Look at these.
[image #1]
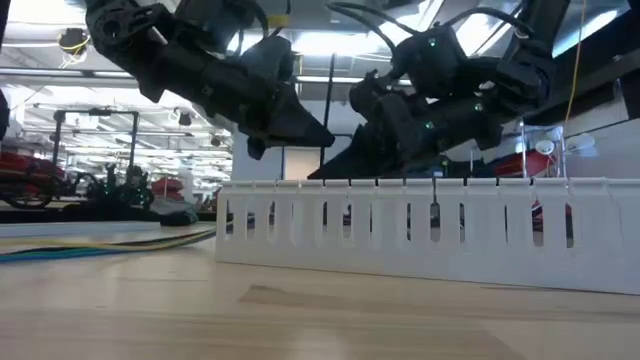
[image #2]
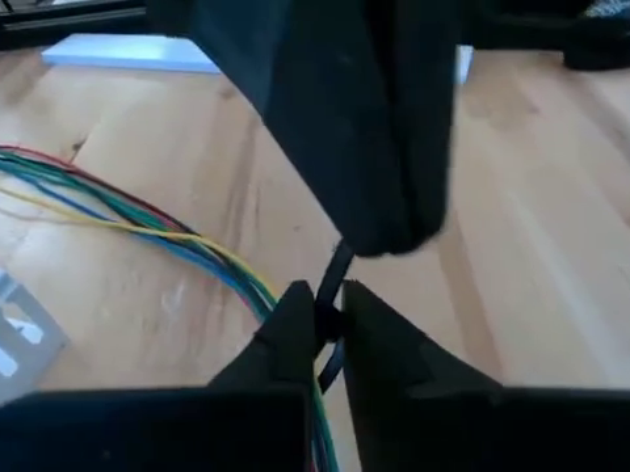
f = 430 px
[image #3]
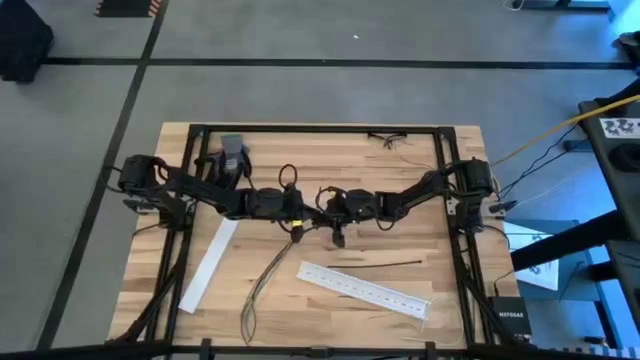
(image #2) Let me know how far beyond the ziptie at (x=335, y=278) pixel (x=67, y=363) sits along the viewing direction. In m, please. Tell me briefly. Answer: Around 0.072 meters deeper.
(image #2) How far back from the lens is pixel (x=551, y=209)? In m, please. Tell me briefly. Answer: The camera is 0.210 meters from pixel (x=551, y=209).
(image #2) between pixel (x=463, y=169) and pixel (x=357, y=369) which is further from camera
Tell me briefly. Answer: I think pixel (x=463, y=169).
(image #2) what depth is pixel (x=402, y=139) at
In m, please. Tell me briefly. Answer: Pixel (x=402, y=139) sits about 0.052 meters away.
